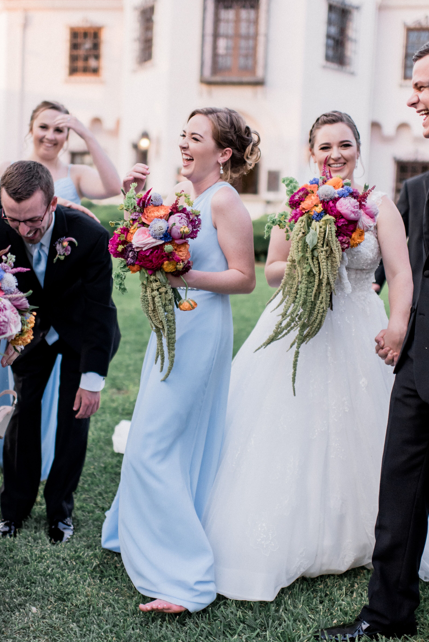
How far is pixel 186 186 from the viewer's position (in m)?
4.08

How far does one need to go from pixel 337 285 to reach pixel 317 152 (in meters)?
0.86

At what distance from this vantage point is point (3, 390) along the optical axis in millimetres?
4892

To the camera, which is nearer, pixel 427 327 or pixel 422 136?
pixel 427 327

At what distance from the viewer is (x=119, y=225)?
3263 mm

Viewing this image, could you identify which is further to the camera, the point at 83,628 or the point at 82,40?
the point at 82,40

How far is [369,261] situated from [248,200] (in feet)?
61.6

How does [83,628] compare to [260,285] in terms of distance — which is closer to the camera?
[83,628]

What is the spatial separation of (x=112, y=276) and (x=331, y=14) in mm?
20383

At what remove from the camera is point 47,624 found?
3.23m

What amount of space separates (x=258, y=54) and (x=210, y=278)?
19.4 m

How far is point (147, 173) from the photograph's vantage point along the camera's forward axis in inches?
148

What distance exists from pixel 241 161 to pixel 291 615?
2.37 metres

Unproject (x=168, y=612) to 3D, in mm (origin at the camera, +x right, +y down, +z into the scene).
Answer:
(-219, 1387, 3275)

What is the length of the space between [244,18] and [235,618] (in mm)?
20873

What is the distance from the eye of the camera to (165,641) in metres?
3.09

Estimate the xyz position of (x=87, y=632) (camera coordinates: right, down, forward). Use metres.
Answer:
(-0.59, 1.44, 3.17)

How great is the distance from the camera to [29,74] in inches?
984

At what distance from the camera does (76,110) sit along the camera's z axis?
24.7 metres

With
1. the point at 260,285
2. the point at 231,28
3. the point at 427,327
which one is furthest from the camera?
the point at 231,28

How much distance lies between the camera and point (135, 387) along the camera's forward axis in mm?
7800

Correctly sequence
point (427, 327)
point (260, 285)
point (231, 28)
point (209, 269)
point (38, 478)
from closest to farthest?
1. point (427, 327)
2. point (209, 269)
3. point (38, 478)
4. point (260, 285)
5. point (231, 28)

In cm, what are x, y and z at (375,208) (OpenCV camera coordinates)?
(85, -60, 362)
